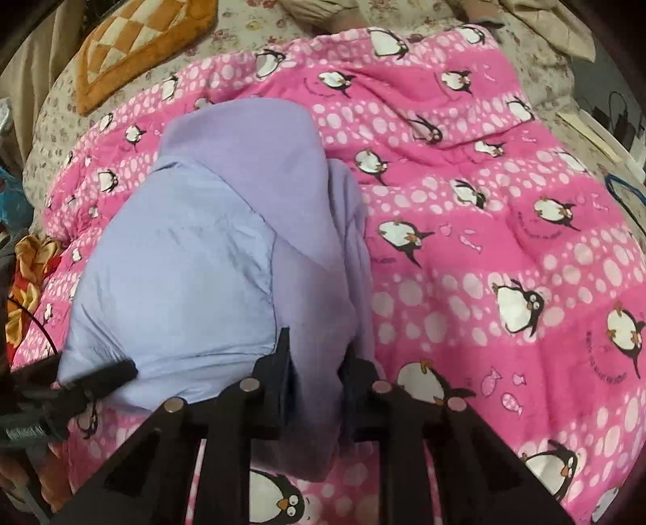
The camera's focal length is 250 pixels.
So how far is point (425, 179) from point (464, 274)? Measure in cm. It comes to 13.8 cm.
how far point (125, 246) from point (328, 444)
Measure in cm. That's roughly 15.9 cm.
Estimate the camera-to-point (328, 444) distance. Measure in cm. It's roughly 8.2 cm from the lens.
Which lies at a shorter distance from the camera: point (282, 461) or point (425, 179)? Point (282, 461) is closer to the camera.
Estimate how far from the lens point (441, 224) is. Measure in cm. Estimated at 20.5 cm.
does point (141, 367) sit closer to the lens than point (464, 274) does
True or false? true
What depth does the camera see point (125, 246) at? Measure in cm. That's 12.6 cm.
